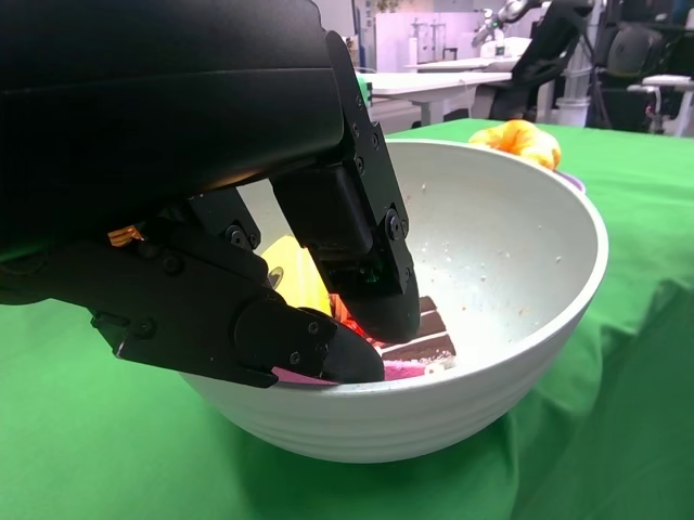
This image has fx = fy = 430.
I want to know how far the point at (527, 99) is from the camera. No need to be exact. 1.95 meters.
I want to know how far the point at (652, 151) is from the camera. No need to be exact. 0.61 meters.
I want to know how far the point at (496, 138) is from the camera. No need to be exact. 0.48 meters.
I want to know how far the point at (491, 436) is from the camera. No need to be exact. 0.20 meters.
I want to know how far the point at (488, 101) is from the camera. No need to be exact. 1.82 meters.
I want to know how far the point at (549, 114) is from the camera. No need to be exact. 2.71 meters.
